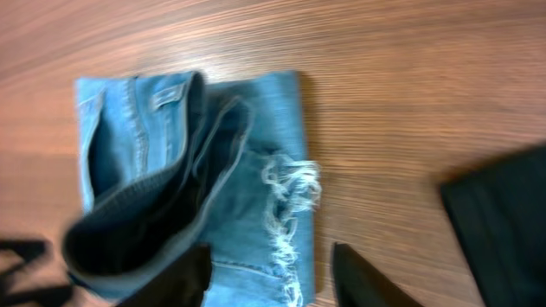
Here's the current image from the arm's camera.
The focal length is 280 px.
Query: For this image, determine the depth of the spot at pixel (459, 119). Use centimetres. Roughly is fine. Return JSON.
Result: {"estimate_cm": 20}
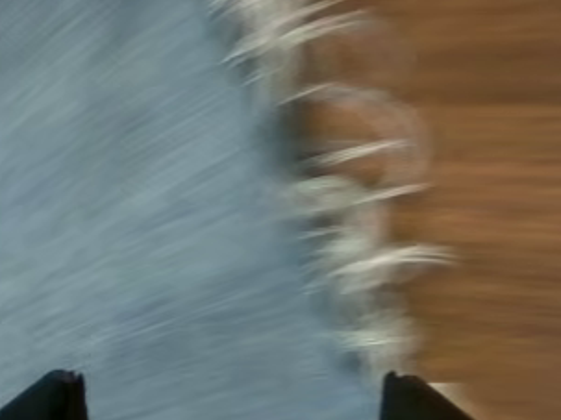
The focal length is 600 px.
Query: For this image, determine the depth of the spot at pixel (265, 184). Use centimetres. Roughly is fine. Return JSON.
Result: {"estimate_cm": 15}
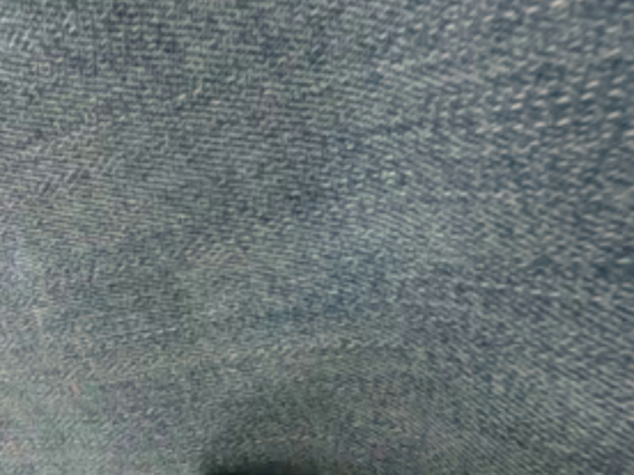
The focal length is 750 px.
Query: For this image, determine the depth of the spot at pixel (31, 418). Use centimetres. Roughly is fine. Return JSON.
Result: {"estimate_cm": 10}
